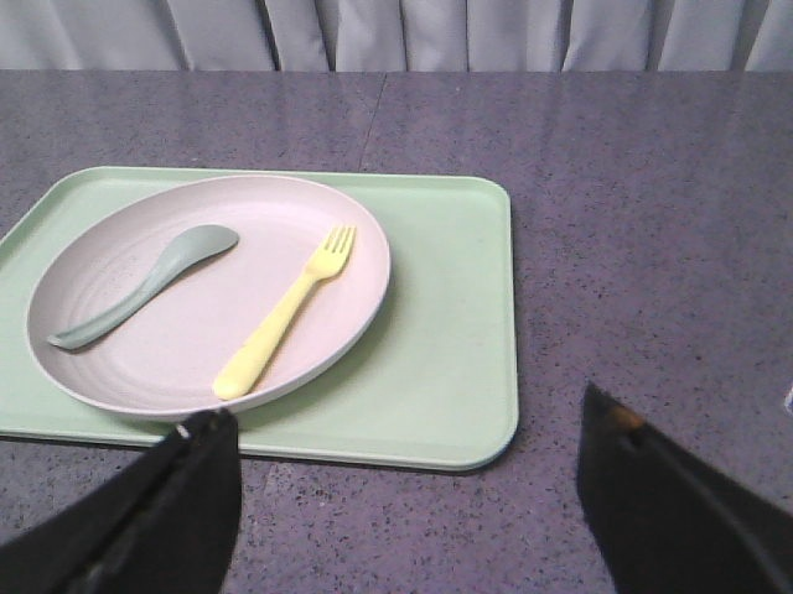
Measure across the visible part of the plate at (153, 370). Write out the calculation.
True size ≈ 21.6 cm
Edges: (27, 321), (389, 272)
Apparent size = √((389 - 27)² + (321 - 272)²) = 365 px
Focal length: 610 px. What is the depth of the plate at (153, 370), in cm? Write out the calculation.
Distance = focal length · true size / apparent size = 610 · 21.6 / 365 = 36.1 cm
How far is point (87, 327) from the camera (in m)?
0.384
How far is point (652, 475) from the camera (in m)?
0.086
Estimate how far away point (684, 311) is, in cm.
38.9
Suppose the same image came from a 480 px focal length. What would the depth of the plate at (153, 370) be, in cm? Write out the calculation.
Distance = focal length · true size / apparent size = 480 · 21.6 / 365 = 28.4 cm
